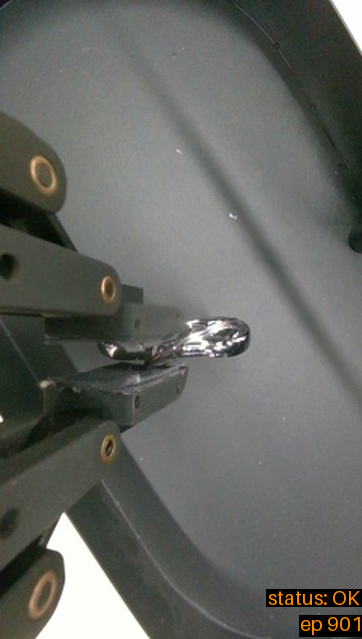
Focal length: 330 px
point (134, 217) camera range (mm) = 128
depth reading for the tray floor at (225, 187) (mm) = 129
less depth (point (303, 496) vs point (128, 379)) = point (128, 379)
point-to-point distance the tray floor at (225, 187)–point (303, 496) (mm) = 131
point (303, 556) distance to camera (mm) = 137
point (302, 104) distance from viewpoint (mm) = 128
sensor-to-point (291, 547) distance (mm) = 137
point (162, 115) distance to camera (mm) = 127
